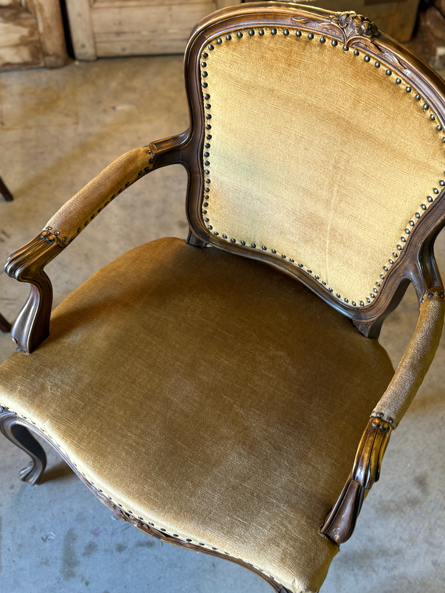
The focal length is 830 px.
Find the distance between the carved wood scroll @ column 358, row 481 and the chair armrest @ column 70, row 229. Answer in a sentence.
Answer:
I'd say 52.3 cm.
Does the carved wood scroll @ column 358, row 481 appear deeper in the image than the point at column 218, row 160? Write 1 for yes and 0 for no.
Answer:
0
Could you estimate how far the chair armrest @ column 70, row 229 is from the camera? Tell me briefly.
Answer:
Around 117.4 cm.
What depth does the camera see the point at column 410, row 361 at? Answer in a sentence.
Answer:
It's roughly 109.3 cm from the lens.
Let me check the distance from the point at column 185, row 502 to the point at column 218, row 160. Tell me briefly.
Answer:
~50.0 cm
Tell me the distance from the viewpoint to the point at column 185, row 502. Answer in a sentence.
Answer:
I'd estimate 111.1 cm.
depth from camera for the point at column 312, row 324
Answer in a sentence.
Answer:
It's about 127.5 cm away.
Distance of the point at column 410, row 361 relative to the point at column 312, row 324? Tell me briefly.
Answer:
Best guess: 21.7 cm.
